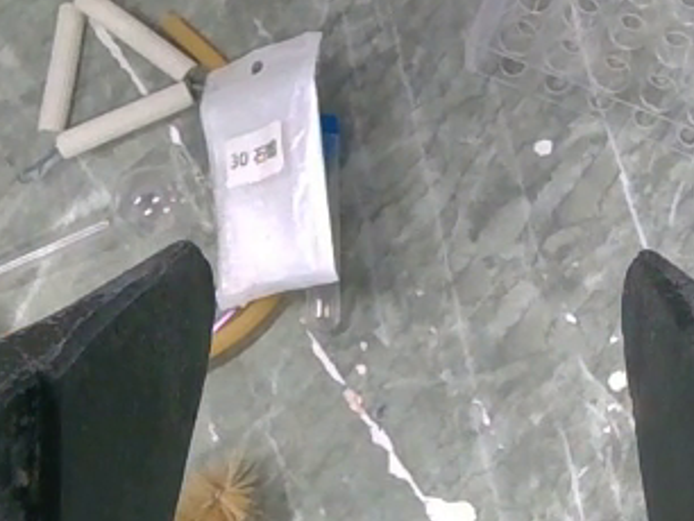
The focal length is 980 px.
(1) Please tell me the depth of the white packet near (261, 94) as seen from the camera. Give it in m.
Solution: It's roughly 0.371 metres from the lens.
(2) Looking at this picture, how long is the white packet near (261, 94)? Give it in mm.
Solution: Somewhere around 95 millimetres.
